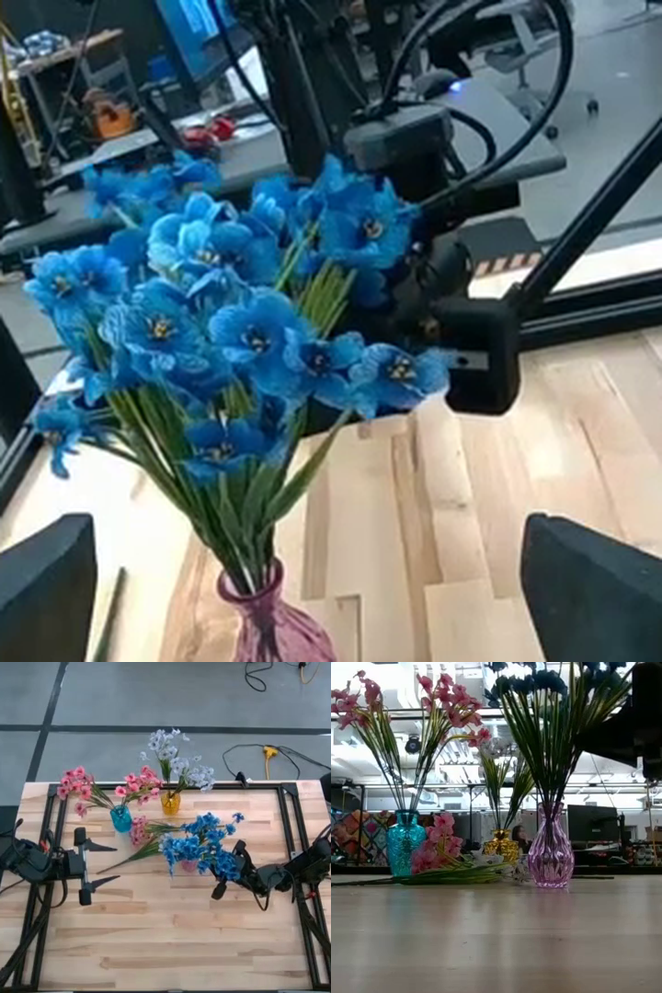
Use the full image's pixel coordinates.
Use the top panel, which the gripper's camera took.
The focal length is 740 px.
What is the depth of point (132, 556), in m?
0.624
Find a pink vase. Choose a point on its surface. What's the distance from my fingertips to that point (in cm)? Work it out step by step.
Where the fingertips would meet: at (314, 545), depth ≈ 11.0 cm
Pink vase: at (282, 656), depth ≈ 41.2 cm
Ahead = object depth − fingertip depth = 41.2 − 11.0 = 30.2 cm
Right of the fingertips ≈ 1.1 cm
Down from the fingertips ≈ 11.5 cm
Straight-line distance = √(ahead² + right² + down²) = √(30.2² + 1.1² + 11.5²) = 32.3 cm
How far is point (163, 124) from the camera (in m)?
1.093
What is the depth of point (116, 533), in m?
0.655
